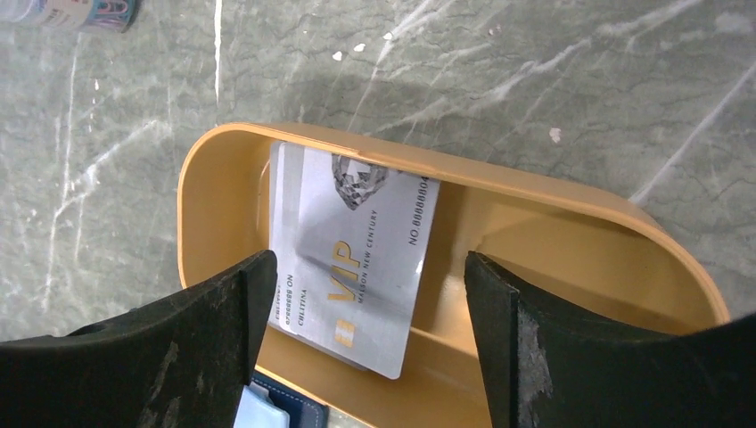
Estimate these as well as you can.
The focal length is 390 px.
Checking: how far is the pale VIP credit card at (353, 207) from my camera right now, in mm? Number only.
142
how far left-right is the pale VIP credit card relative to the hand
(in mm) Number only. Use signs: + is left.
6
